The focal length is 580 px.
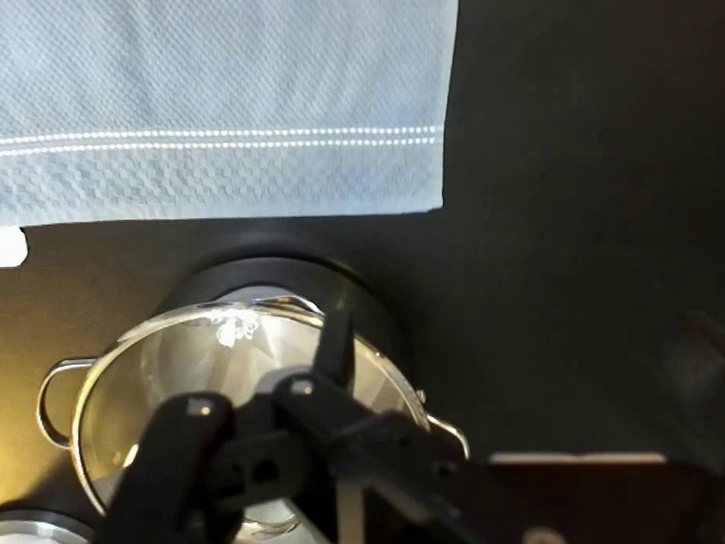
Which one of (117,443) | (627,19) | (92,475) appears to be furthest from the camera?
(117,443)

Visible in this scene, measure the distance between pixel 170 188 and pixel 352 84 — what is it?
0.161 metres

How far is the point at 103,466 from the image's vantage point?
43.2 cm

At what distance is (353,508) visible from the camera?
0.098 m

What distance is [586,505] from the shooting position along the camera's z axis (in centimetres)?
8.4

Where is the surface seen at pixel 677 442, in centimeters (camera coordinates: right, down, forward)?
(30.4, 16.5, 53.6)

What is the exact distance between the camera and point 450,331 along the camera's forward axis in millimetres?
498

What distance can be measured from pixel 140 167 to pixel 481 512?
43.2cm

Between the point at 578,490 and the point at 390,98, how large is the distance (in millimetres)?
370

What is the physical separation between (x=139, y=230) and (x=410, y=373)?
254mm

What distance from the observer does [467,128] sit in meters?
0.429

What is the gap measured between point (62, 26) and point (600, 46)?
37.3 centimetres

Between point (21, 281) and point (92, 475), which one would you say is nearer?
point (92, 475)

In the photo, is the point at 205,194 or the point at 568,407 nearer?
the point at 205,194

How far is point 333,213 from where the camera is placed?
1.500ft

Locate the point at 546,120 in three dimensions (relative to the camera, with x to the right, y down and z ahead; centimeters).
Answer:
(13.8, -11.3, 42.3)

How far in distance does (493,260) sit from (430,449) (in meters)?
0.395

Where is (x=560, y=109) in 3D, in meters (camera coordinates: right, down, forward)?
(0.147, -0.120, 0.420)

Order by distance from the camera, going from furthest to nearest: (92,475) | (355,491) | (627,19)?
(92,475) > (627,19) > (355,491)

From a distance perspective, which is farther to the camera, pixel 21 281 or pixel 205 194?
pixel 21 281

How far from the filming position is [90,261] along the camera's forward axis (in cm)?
48.6

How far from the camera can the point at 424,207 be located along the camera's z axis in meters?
0.451

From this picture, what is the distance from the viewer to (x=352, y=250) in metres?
0.473
